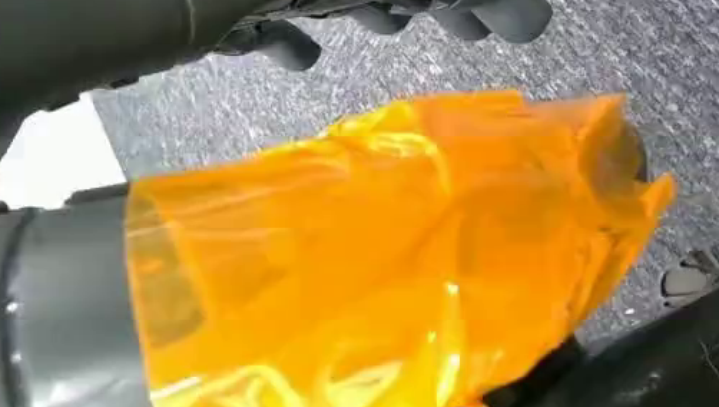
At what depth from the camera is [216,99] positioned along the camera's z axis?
35.27 inches

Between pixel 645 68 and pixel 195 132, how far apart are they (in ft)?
2.159

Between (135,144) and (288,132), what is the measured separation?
0.400 m

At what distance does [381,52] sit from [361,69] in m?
0.035

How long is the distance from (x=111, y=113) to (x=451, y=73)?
73.0cm

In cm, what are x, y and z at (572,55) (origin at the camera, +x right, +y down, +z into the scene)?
(18.7, -13.0, 53.6)

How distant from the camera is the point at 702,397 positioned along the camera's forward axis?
0.292 ft

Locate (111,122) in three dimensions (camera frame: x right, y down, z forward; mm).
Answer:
(-444, -145, 1122)

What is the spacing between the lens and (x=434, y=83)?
638mm

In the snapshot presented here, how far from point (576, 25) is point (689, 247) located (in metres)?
0.209

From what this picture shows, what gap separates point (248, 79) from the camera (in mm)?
839

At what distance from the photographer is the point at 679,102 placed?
0.481 metres

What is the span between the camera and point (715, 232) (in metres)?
0.478

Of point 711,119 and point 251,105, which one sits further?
point 251,105

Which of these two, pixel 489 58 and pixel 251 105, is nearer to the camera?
pixel 489 58

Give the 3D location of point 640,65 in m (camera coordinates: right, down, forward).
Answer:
(0.230, -0.113, 0.497)

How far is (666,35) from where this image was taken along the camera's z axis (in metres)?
0.480

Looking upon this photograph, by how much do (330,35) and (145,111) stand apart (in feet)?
1.472

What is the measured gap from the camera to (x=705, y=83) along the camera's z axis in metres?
0.466

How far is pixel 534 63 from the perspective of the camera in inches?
22.08
